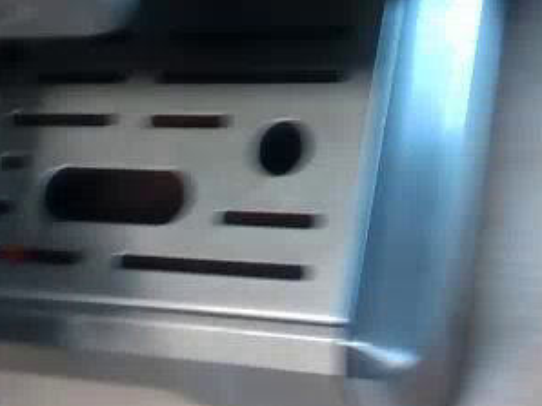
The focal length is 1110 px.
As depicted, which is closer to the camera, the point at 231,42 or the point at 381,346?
the point at 381,346

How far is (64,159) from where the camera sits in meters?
0.374

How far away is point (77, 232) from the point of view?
362 millimetres

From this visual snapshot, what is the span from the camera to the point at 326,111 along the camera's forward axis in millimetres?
345

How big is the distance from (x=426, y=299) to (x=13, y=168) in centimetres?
15.2

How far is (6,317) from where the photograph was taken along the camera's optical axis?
1.197 ft

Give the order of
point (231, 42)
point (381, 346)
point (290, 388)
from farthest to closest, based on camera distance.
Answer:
point (231, 42)
point (290, 388)
point (381, 346)

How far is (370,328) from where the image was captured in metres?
0.318

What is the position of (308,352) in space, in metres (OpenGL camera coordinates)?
(0.011, -0.043, -0.323)

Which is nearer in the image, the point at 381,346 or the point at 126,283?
the point at 381,346

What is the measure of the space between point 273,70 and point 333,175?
1.73 inches

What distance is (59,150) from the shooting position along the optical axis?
0.376m

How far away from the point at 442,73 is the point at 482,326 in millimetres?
85

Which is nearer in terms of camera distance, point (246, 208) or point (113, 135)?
point (246, 208)

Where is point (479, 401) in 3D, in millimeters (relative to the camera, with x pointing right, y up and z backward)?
(66, -63, -355)

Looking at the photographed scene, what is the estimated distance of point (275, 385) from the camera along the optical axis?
0.341m

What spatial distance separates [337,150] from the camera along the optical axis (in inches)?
13.34

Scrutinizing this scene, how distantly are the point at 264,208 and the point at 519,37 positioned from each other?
0.394 feet

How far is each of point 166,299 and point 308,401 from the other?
55mm

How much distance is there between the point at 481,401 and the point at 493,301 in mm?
33

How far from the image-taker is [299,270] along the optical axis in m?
0.331

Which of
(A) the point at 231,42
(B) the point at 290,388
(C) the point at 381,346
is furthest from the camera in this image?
(A) the point at 231,42

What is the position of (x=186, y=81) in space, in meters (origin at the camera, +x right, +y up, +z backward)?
(-0.028, 0.041, -0.367)
